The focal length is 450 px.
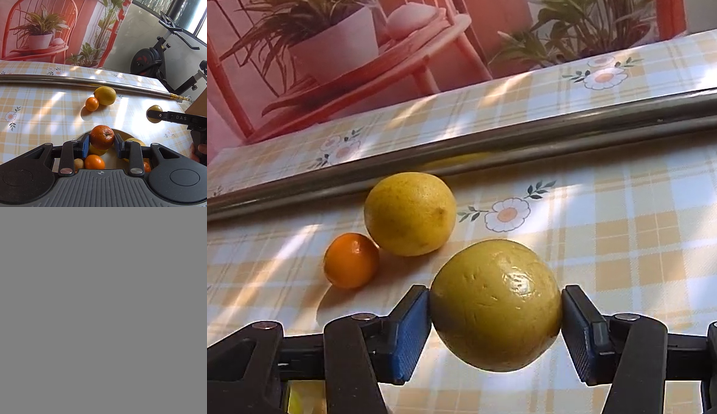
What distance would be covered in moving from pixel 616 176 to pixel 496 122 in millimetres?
134

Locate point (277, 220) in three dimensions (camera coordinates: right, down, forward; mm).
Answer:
(-180, 15, 419)

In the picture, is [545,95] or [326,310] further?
[545,95]

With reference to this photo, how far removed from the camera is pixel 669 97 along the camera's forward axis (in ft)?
0.904

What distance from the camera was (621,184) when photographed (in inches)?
10.99

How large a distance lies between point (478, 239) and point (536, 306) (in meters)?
0.180

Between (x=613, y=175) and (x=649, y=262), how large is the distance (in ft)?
0.251

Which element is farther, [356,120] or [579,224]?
[356,120]

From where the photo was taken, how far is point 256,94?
26.46 inches

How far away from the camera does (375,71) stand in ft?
2.347

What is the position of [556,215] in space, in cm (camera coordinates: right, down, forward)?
(6.0, 0.6, 28.5)

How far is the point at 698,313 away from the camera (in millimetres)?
199

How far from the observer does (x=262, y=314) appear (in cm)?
33.3

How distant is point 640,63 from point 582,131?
135mm

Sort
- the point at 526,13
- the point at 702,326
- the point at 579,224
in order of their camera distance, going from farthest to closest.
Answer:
the point at 526,13
the point at 579,224
the point at 702,326

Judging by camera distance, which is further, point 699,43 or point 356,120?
point 356,120

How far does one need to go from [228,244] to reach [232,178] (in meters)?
0.152

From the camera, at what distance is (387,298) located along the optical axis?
293 mm

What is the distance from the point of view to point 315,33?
25.59 inches

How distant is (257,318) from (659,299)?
29.3 centimetres

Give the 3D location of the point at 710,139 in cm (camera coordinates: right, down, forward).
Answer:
(16.7, -4.5, 27.1)

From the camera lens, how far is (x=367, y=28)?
67.4 cm

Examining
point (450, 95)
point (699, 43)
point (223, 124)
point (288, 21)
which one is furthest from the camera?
point (223, 124)
